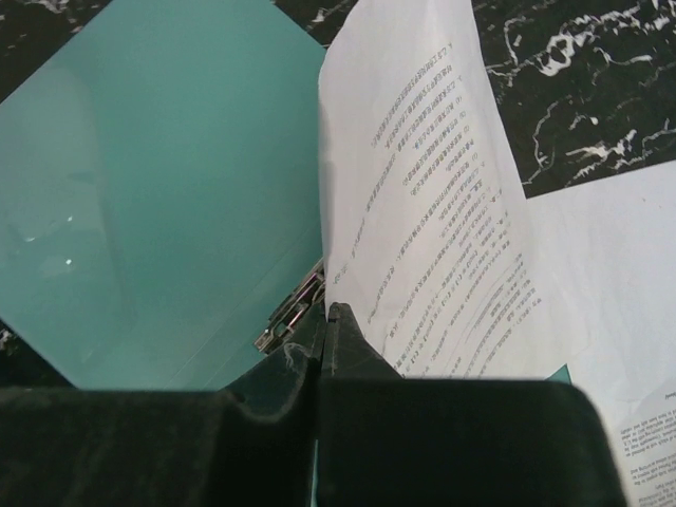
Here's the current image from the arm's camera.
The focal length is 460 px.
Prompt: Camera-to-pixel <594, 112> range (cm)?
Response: 36.7 centimetres

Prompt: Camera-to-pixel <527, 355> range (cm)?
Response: 33.6 centimetres

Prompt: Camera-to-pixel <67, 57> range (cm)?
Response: 35.4 centimetres

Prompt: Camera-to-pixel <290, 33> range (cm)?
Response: 36.4 centimetres

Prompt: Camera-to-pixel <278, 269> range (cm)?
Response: 34.0 centimetres

